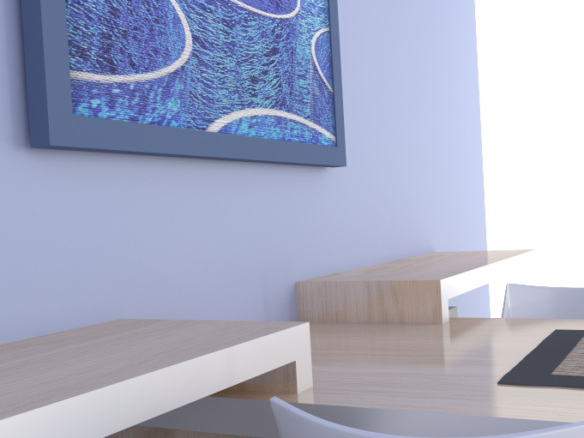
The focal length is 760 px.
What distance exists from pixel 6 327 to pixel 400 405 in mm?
718

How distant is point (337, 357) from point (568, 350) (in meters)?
0.50

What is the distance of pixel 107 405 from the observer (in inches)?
37.8

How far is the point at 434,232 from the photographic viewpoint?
11.3 feet

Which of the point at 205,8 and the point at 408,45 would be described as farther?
the point at 408,45

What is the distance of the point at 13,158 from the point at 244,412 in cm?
63

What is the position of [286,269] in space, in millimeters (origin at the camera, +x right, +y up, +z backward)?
(-15, -151, -2272)

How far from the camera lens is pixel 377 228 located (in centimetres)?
288

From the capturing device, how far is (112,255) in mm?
1640

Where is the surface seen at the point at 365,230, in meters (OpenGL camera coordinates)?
(0.27, -0.04, -2.78)

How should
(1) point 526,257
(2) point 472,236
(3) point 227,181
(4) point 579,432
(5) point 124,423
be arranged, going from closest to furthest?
(4) point 579,432 → (5) point 124,423 → (3) point 227,181 → (1) point 526,257 → (2) point 472,236

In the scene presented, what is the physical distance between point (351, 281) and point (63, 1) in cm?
114

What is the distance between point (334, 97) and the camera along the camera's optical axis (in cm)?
245

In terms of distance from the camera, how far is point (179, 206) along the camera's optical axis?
6.05ft

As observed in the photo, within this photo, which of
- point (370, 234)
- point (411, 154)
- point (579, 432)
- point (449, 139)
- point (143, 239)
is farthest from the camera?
point (449, 139)

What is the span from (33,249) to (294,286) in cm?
99

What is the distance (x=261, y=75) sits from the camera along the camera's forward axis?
207 centimetres

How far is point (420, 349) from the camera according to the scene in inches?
68.0

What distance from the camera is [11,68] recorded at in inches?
56.6

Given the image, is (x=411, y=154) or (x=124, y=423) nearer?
(x=124, y=423)

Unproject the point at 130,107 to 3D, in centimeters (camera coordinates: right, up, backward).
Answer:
(-33, 23, -161)

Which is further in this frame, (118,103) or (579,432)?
(118,103)

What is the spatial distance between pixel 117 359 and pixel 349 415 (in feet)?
1.28
